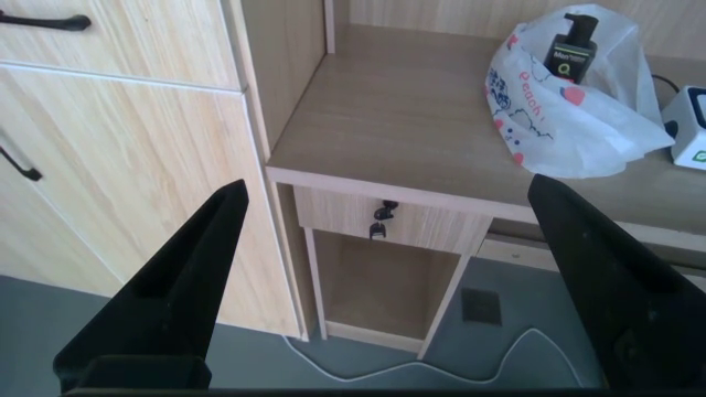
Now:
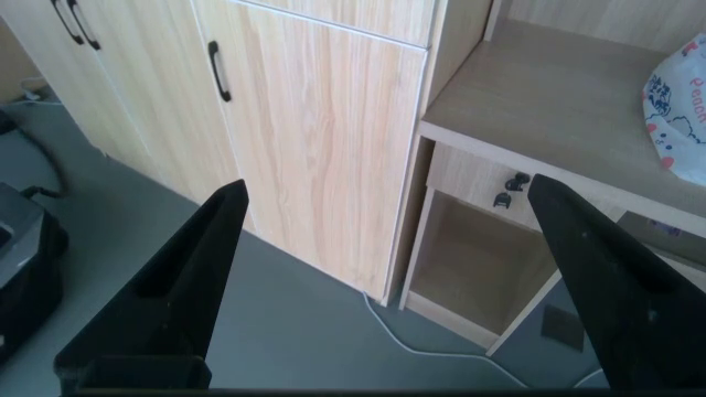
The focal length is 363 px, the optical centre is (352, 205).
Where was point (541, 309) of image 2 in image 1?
[458, 295]
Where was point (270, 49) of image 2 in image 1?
[62, 114]
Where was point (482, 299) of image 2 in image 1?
[400, 307]
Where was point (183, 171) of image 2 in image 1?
[26, 260]
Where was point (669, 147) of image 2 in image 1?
[517, 142]
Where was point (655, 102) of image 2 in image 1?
[497, 95]
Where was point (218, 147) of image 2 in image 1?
[55, 228]
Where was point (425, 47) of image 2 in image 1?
[239, 90]
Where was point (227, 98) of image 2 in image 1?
[36, 176]
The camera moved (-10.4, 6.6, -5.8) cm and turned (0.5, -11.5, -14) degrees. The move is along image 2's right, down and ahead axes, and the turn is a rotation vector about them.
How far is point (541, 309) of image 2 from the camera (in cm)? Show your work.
Match in image 1: (458, 295)
Lens distortion: small
With the camera's turn undone = (458, 295) rotated by (-0.5, 11.5, 14) degrees = (514, 340)
Disparity in y = 340 − 309 = 31 px
Pixels from centre = 340 − 205 = 135 px
Depth = (focal length × move down − pixels from centre × move ahead) ÷ disparity = (363 × 6.6 − 135 × (-5.8)) ÷ 31 = (2395.8 − (-783)) ÷ 31 = 3178.8 ÷ 31 = 102.5 cm
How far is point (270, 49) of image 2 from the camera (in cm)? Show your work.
Match in image 1: (62, 114)
Lens distortion: small
With the camera's turn undone = (62, 114) rotated by (-0.5, 11.5, 14) degrees = (191, 77)
Disparity in x = 191 − 270 = -79 px
Pixels from centre = 191 − 352 = -161 px
Depth = (focal length × move right − pixels from centre × move ahead) ÷ disparity = (363 × (-10.4) − (-161) × (-5.8)) ÷ (-79) = (-3775.2 − 933.8) ÷ (-79) = -4709 ÷ (-79) = 59.6 cm
